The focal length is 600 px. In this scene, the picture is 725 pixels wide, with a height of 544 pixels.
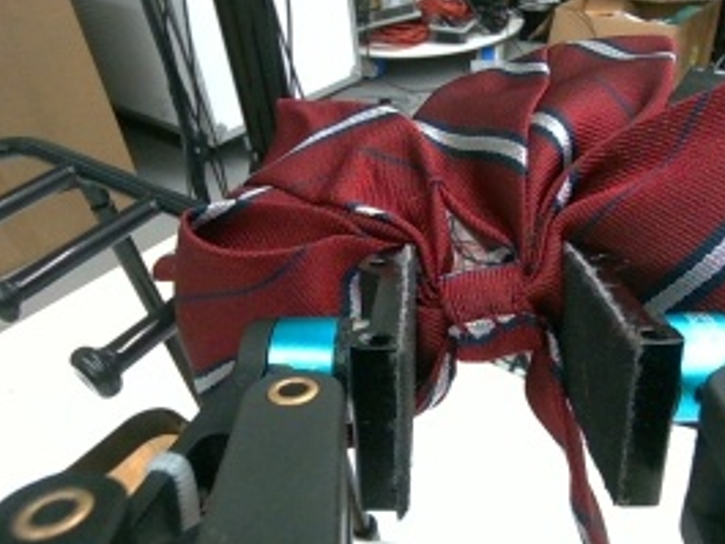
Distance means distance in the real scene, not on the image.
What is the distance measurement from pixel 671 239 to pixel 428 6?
2.76m

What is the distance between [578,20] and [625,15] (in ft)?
0.58

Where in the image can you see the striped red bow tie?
[488, 206]

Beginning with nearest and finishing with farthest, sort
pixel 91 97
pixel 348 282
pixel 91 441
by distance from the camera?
pixel 348 282 → pixel 91 441 → pixel 91 97

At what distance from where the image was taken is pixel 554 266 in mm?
99

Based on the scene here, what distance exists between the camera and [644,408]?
0.07 m

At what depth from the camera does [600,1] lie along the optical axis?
2.33 metres

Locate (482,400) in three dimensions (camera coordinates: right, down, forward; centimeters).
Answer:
(7.1, 7.5, 34.3)

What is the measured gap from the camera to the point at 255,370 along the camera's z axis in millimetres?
81

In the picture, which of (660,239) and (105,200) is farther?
(105,200)

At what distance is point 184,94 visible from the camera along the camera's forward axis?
108.6cm

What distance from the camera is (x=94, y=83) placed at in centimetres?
170.2

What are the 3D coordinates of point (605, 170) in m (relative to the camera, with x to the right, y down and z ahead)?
(0.042, -0.017, 0.099)

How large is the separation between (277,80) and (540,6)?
197.6 centimetres

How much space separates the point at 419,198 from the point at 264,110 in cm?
122.7

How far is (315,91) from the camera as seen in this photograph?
93.09 inches

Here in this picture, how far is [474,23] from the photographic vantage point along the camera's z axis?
2.59m
